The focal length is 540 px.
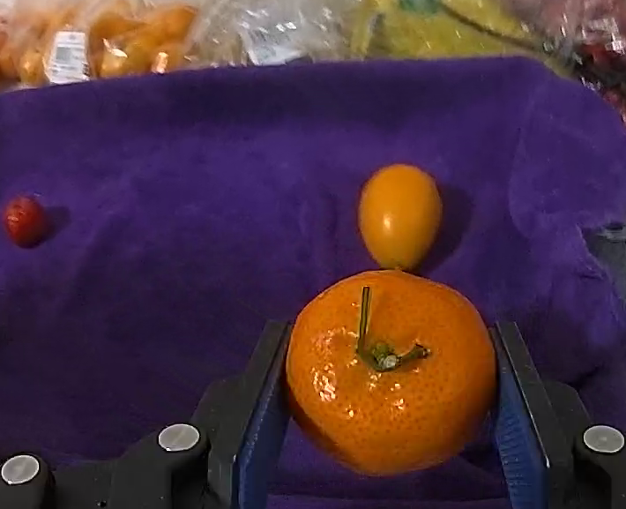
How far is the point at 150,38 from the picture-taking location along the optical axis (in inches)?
12.54

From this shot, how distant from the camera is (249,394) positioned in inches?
3.68

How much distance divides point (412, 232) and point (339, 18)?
14.5cm

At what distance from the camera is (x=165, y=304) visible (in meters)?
0.220

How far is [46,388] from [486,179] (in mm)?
210

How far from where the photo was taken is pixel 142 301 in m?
0.223

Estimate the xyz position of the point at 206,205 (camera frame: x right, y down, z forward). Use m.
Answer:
(-0.050, -0.022, 0.252)

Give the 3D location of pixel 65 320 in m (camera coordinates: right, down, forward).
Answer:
(-0.109, 0.031, 0.222)

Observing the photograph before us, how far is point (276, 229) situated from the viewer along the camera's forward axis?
0.768 feet

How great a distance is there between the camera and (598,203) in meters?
0.183

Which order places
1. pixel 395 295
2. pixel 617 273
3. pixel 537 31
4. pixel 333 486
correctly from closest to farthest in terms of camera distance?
pixel 395 295, pixel 333 486, pixel 617 273, pixel 537 31

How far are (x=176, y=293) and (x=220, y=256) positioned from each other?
25 millimetres

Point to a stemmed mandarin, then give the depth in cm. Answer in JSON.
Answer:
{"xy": [391, 378], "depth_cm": 9.1}

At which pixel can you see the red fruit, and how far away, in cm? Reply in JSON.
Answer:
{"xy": [26, 220], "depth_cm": 24.7}

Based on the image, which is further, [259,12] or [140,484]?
[259,12]

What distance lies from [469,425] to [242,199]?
17.7cm

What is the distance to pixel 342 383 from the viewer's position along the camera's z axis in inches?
3.65

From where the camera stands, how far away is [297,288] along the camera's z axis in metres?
0.213

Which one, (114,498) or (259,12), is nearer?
(114,498)

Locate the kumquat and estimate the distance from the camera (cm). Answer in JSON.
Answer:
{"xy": [399, 215], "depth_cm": 19.8}
